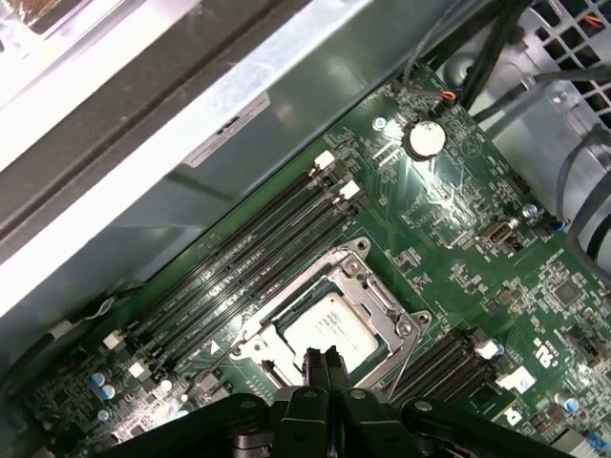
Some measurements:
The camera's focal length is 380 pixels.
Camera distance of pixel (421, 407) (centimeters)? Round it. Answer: approximately 11 cm
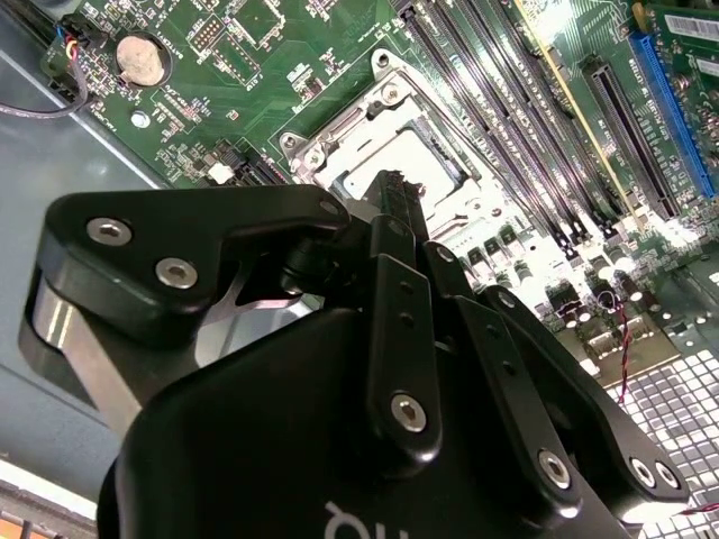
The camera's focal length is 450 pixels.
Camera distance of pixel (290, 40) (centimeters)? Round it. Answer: approximately 19 cm
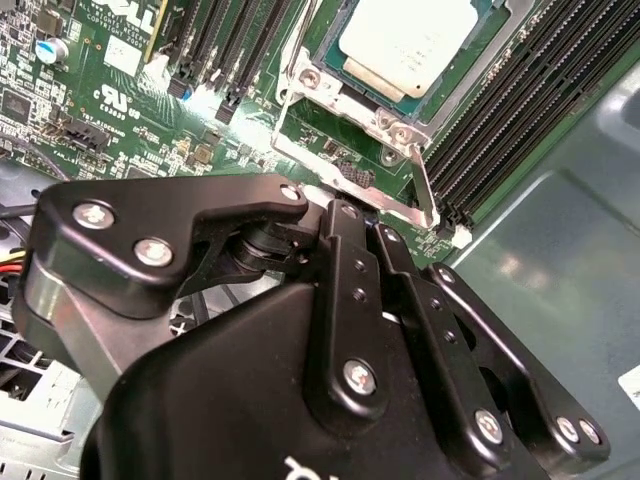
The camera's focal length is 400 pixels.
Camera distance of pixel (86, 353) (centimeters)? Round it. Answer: approximately 7 cm
